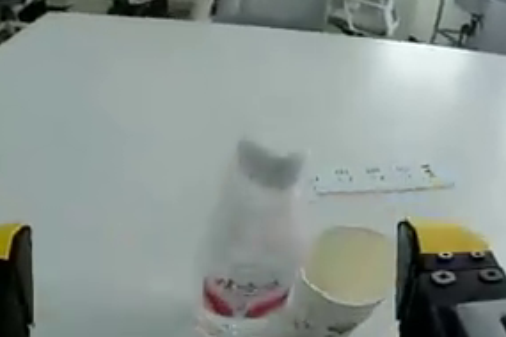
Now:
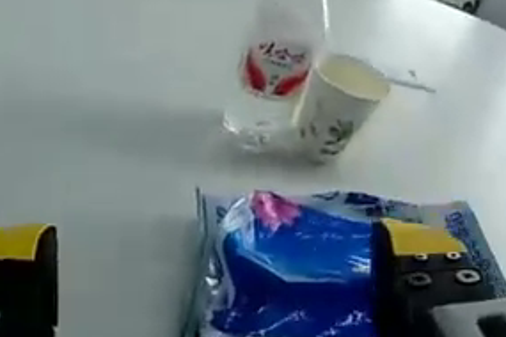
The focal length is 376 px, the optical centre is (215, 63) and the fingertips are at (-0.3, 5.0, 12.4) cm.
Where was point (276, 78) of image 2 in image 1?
[245, 306]
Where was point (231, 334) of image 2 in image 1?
out of view
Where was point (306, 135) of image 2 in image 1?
[300, 328]
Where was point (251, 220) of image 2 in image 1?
out of view
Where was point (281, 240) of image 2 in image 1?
out of view
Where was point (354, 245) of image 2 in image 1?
out of view
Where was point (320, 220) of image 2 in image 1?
out of view
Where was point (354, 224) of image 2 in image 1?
out of view
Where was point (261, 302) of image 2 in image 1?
out of view
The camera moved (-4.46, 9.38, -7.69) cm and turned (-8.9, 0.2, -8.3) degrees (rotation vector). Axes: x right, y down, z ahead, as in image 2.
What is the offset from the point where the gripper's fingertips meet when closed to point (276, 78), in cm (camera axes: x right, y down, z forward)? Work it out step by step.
Match in image 1: (245, 306)
Lens distortion: too large to triangulate
Depth ≈ 26.6 cm
Right of the camera = (x - centre x) × depth / focal length = (276 - 215) × 26.6 / 376 = 4.3 cm
Down from the camera = (y - centre y) × depth / focal length = (78 - 63) × 26.6 / 376 = 1.1 cm
Offset = (right, down, depth) - fingertips = (4.3, 1.1, 26.6) - (-0.3, 5.0, 12.4) = (4.6, -3.9, 14.2) cm
Between the fingers? no
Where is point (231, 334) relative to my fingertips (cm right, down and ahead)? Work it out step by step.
Match in image 1: out of view, so can't triangulate
Depth ≈ 15.5 cm
Right of the camera ≈ 0.8 cm
Down from the camera ≈ 13.8 cm
Offset = (right, down, depth) - fingertips = (0.8, 13.8, 15.5) - (-0.3, 5.0, 12.4) = (1.1, 8.8, 3.1) cm
Between the fingers? no
